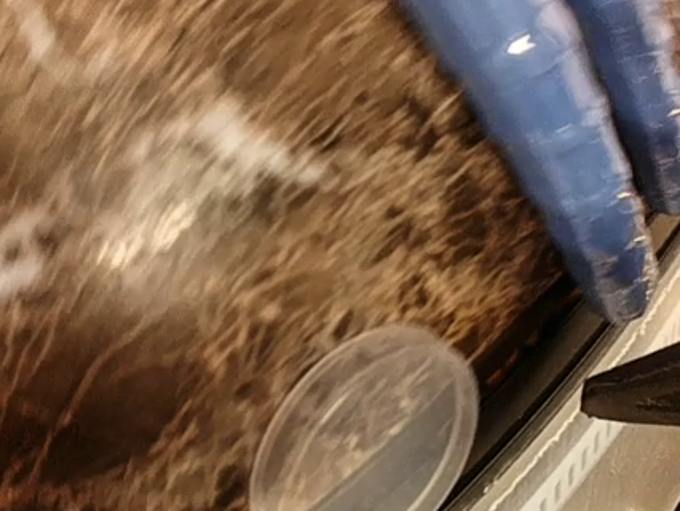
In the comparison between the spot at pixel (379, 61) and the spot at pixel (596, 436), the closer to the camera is the spot at pixel (379, 61).
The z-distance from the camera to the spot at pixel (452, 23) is 8.7 centimeters.
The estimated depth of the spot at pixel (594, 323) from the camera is 19.0 centimeters.
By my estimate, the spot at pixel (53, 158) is 6.9 centimeters from the camera.
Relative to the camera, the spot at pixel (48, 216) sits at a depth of 7.0 centimeters.
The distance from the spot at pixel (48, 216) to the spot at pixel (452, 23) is 7.1 centimeters.
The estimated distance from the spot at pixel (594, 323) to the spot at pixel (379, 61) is 14.0 centimeters.
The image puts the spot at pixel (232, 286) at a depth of 9.3 centimeters.
